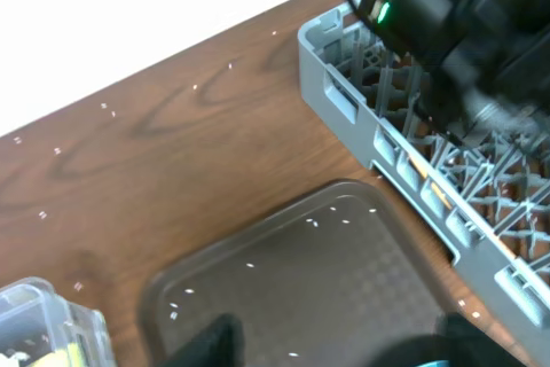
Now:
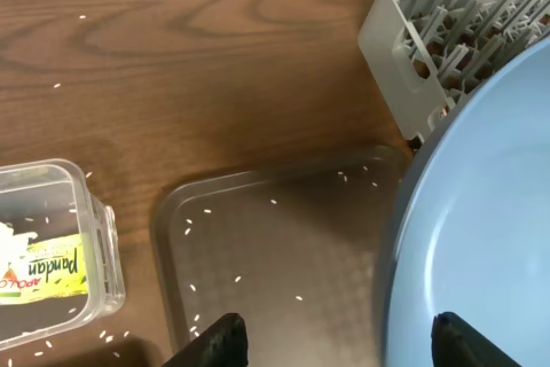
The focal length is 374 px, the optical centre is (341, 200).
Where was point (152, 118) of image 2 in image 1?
[127, 219]
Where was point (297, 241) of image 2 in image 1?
[280, 297]
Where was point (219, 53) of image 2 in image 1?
[177, 144]
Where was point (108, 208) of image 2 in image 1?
[95, 312]
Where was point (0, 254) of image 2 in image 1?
out of view
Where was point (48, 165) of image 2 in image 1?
[20, 285]
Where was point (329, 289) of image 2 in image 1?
[322, 337]
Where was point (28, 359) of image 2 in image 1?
out of view
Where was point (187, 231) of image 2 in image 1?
[173, 315]
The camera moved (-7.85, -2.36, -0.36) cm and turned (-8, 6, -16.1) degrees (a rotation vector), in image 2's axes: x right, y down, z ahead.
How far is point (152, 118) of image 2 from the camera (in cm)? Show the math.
Match in image 1: (127, 219)
Lens distortion: small
With the camera's turn undone = (127, 219) rotated by (8, -6, 16.1) degrees = (79, 96)
Parallax in x = 79 − 152 = -73 px
Pixels from centre = 79 − 341 = -262 px
Depth = (focal length × move right − pixels from centre × move ahead) / parallax = (374 × (-7.85) − (-262) × (-0.36)) / (-73) = (-2935.9 − 94.32) / (-73) = -3030.22 / (-73) = 41.5 cm
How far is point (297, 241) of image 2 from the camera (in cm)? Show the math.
Match in image 1: (280, 297)
Lens distortion: small
With the camera's turn undone = (280, 297) rotated by (8, -6, 16.1) degrees = (224, 219)
Parallax in x = 224 − 297 = -73 px
Pixels from centre = 224 − 341 = -117 px
Depth = (focal length × move right − pixels from centre × move ahead) / parallax = (374 × (-7.85) − (-117) × (-0.36)) / (-73) = (-2935.9 − 42.12) / (-73) = -2978.02 / (-73) = 40.8 cm
